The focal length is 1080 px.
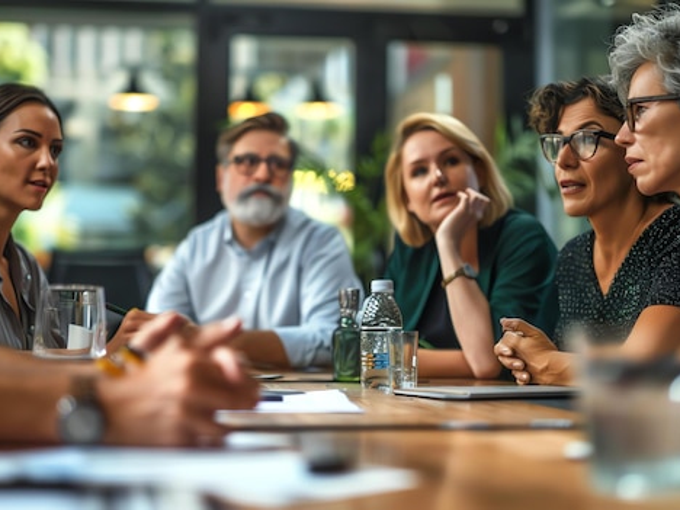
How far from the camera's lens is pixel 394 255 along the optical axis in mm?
3598

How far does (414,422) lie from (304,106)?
19.8 ft

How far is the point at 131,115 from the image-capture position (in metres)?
8.47

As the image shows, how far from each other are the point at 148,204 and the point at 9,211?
5.55m

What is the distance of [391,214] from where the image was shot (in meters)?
3.61

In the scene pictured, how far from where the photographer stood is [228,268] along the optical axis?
4.17 metres

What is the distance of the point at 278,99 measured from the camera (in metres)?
7.56

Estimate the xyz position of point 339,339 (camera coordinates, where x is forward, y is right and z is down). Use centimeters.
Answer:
(255, 0, 20)

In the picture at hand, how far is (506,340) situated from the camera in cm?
240

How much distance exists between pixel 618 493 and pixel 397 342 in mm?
1328

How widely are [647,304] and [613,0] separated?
410 centimetres

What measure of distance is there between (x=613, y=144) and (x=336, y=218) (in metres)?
4.30

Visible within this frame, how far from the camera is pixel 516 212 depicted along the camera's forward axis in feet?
11.1

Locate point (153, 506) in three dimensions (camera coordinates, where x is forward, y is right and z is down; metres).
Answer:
(0.82, -0.14, 0.19)

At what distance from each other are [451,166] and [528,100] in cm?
40

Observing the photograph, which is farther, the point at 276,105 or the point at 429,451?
the point at 276,105

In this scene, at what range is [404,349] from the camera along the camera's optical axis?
87.2 inches

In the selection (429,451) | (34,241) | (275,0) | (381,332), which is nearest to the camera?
(429,451)

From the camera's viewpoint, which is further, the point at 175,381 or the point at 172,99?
the point at 172,99

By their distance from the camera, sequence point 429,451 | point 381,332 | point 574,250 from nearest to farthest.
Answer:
1. point 429,451
2. point 381,332
3. point 574,250

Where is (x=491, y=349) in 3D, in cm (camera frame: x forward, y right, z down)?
(281, 40, 25)

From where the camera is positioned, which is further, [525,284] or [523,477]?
[525,284]

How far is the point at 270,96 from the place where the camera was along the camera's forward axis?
7.39 meters
